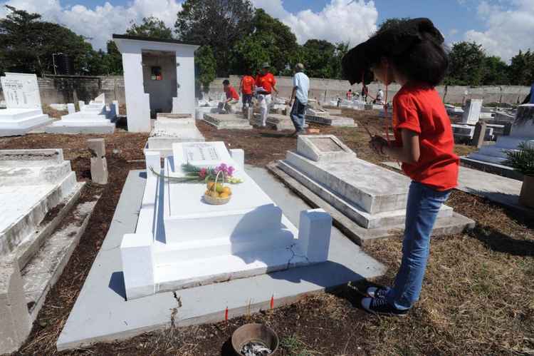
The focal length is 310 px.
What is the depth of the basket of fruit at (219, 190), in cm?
305.9
